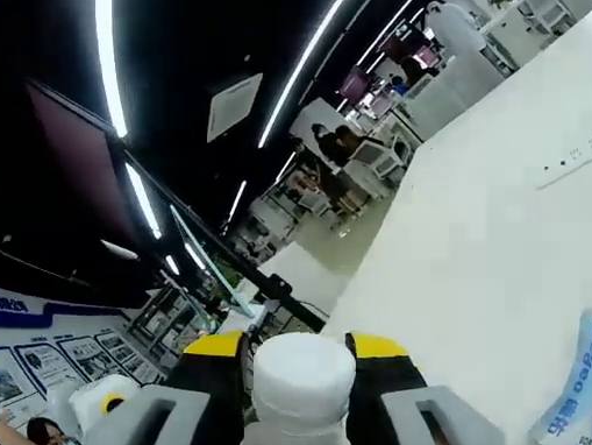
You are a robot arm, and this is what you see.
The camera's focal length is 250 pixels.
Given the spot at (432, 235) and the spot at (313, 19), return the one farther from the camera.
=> the spot at (313, 19)
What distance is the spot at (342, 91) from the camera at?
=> 327 cm
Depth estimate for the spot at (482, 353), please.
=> 16 cm
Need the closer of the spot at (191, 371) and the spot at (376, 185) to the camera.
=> the spot at (191, 371)
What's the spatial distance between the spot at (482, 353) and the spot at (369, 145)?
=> 282 cm
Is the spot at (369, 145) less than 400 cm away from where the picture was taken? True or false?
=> true
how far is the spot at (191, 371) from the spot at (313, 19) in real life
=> 432 cm
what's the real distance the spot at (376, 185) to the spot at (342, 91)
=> 152 cm
